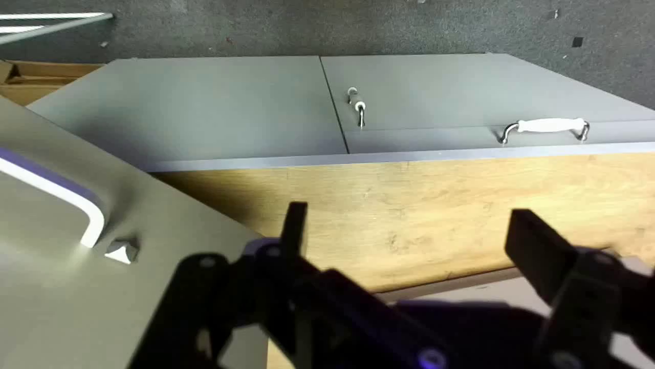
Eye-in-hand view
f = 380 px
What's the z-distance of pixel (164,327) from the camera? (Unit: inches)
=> ~3.4 inches
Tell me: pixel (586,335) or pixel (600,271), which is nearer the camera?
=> pixel (586,335)
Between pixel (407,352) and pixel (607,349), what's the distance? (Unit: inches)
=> ~1.5 inches
